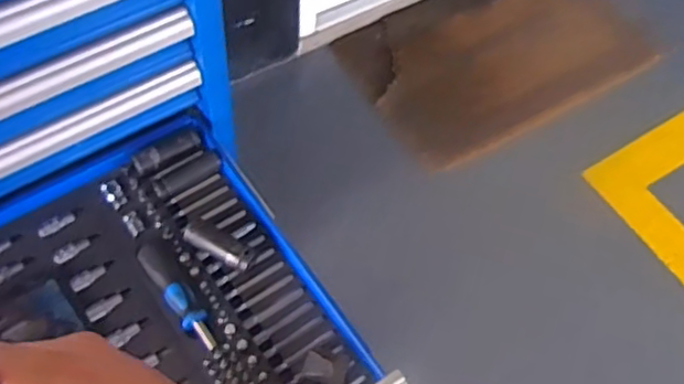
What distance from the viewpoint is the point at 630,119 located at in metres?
1.612

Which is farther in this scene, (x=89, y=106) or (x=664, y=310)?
(x=664, y=310)

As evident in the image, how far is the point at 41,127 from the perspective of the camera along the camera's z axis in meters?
0.715

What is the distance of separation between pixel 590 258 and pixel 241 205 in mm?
929

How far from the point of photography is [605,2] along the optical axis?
1.751m

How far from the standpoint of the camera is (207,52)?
2.459ft

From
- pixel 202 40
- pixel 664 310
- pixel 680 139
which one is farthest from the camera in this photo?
pixel 680 139

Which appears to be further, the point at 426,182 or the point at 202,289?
the point at 426,182

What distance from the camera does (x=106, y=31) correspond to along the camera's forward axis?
66.7 cm

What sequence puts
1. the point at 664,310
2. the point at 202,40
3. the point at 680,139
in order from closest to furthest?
the point at 202,40
the point at 664,310
the point at 680,139

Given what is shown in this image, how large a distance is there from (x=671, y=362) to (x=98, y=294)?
114.4cm

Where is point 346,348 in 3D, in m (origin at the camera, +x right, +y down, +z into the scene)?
(0.005, 0.164, 0.733)

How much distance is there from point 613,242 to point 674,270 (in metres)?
0.134

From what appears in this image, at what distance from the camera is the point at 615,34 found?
172.3cm

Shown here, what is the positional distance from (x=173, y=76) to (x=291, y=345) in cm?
31.7

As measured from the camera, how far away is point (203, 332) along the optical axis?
729mm

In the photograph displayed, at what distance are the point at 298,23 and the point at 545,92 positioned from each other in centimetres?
60.2

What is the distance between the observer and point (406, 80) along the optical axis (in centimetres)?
163.3

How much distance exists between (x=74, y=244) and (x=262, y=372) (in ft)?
0.848

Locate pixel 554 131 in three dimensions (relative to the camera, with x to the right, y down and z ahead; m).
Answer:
(0.485, -0.137, 1.596)

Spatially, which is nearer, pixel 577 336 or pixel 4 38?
pixel 4 38

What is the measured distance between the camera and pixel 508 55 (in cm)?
170.0

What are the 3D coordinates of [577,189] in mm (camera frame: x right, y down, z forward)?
(517, -6, 1534)
